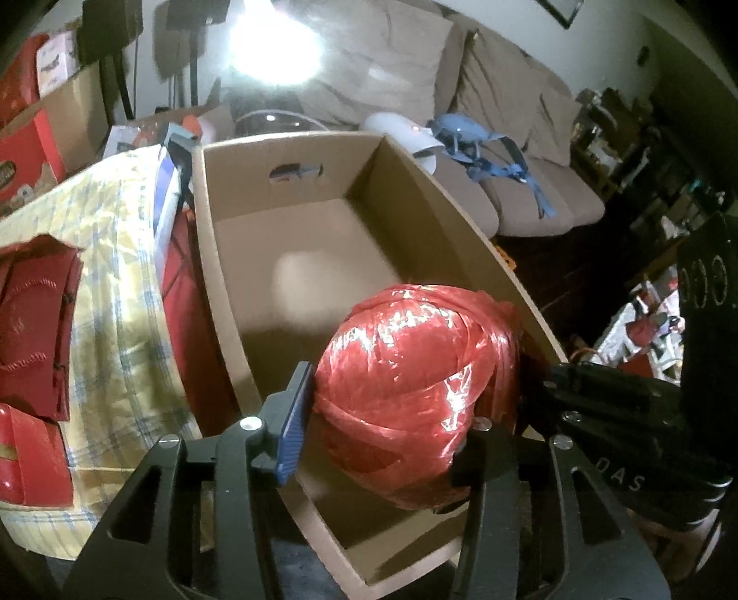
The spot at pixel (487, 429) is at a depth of 7.6 centimeters.
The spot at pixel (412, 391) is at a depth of 9.0 centimeters.
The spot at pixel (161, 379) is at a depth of 15.1 centimeters.
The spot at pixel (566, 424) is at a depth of 7.7 centimeters.
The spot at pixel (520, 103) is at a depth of 91.2 centimeters.
